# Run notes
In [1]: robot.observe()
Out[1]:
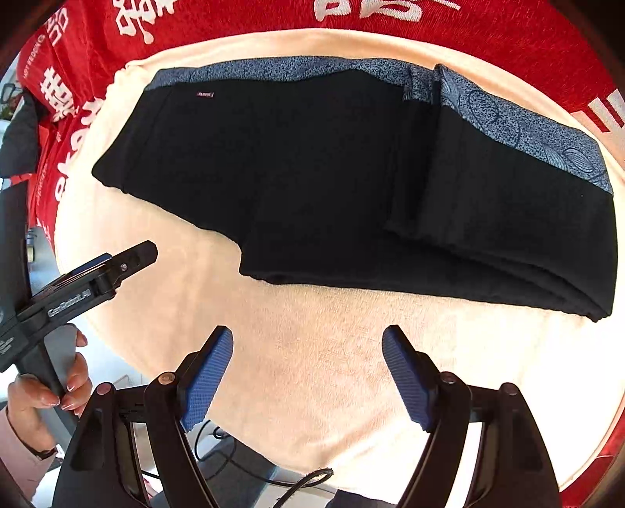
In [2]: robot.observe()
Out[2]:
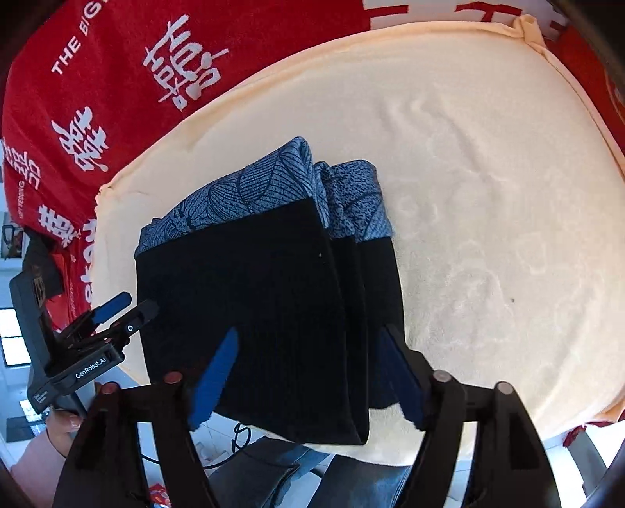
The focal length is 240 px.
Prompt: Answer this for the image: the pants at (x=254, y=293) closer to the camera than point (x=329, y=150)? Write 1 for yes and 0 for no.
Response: 1

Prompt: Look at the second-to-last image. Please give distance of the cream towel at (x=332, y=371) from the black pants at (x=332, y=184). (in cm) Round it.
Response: around 14 cm

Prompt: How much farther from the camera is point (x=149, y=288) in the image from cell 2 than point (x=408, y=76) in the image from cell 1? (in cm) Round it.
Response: 7 cm

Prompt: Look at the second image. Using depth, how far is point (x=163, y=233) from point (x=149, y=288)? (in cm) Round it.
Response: around 7 cm

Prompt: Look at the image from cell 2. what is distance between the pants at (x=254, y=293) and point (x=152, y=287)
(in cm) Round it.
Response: around 14 cm

